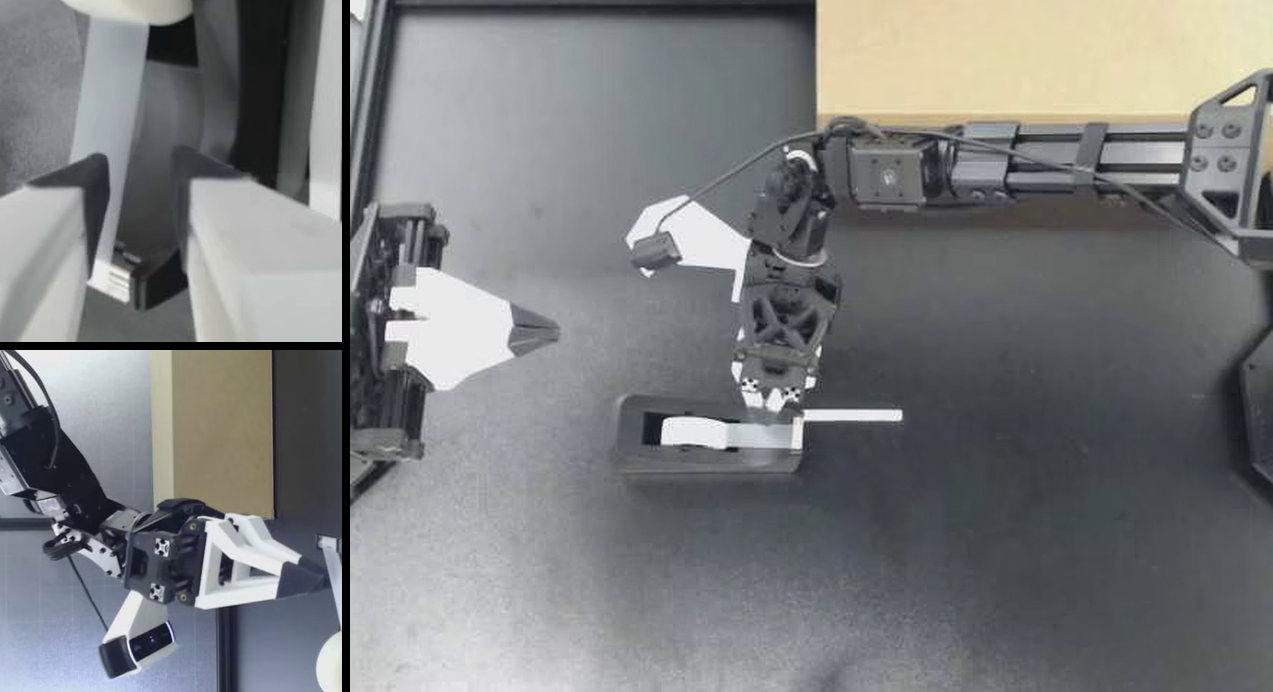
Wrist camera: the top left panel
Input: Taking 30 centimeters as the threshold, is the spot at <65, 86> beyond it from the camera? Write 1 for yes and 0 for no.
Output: 0
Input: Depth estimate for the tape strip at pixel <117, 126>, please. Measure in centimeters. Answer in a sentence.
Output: From the lens, the tape strip at pixel <117, 126> is about 17.2 centimeters away.
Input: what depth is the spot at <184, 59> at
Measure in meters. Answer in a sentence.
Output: From the lens, the spot at <184, 59> is about 0.182 meters away.
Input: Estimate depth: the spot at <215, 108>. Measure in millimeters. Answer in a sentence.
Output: In camera coordinates, the spot at <215, 108> has a depth of 169 millimeters.
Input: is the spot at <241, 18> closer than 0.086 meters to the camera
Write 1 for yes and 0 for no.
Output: 0
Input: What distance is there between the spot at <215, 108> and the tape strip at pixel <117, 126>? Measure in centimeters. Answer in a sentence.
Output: The Euclidean distance from the spot at <215, 108> to the tape strip at pixel <117, 126> measures 2.4 centimeters.
